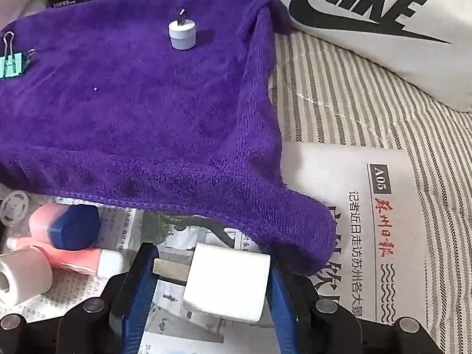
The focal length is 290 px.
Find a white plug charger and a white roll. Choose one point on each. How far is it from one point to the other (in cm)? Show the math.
White plug charger: pixel (227, 282), depth ≈ 9.8 cm
White roll: pixel (17, 274), depth ≈ 11.4 cm
Offset in the image plane ≈ 10.3 cm
Depth offset = 11.4 - 9.8 = 1.6 cm
Straight-line distance = √(offset in the image plane² + depth offset²) = √(10.3² + 1.6²) = 10.4 cm
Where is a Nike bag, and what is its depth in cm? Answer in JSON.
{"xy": [391, 0], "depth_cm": 15.8}
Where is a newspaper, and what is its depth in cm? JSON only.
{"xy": [345, 280], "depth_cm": 13.4}
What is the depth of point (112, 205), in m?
0.16
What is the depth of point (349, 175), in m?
0.16
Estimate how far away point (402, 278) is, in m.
0.13
